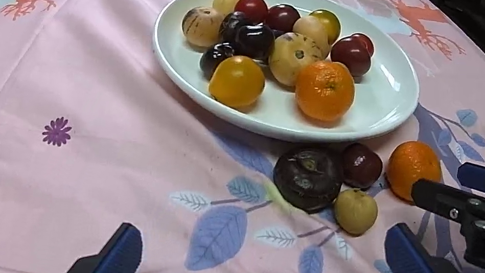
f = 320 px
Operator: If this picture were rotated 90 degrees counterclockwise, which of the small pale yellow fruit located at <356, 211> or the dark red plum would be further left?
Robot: the dark red plum
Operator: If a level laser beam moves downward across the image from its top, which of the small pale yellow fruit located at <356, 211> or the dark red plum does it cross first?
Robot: the dark red plum
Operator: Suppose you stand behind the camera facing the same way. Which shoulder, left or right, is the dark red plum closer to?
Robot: right
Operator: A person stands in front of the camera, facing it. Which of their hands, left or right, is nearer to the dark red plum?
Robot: left
